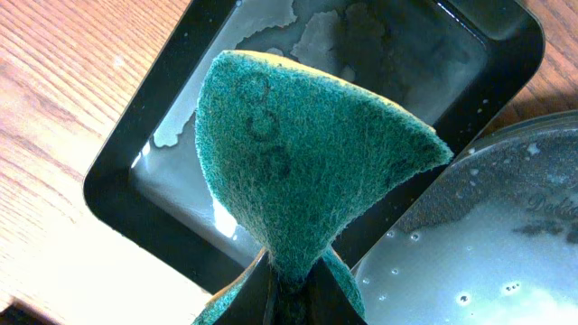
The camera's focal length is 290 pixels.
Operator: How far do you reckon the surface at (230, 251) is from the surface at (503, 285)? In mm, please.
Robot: around 233 mm
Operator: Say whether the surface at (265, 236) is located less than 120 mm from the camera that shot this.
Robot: yep
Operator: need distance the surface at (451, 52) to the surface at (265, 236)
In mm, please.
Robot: around 204 mm
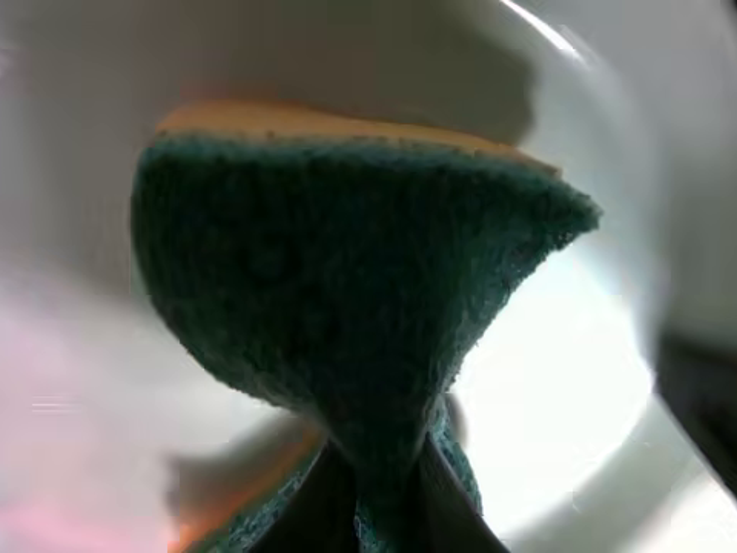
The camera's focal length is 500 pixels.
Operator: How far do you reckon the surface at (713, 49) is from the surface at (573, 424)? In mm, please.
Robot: around 90 mm
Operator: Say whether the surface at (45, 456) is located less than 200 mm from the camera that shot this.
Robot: yep
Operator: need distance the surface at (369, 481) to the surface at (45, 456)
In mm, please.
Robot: around 75 mm
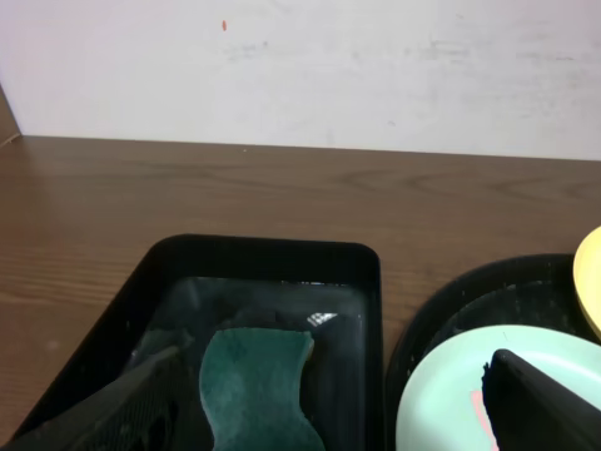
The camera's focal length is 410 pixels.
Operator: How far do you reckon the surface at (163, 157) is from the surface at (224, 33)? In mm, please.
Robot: around 189 mm
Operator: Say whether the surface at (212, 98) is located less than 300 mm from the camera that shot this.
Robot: nope
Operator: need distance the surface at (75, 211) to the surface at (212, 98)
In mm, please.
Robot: around 234 mm
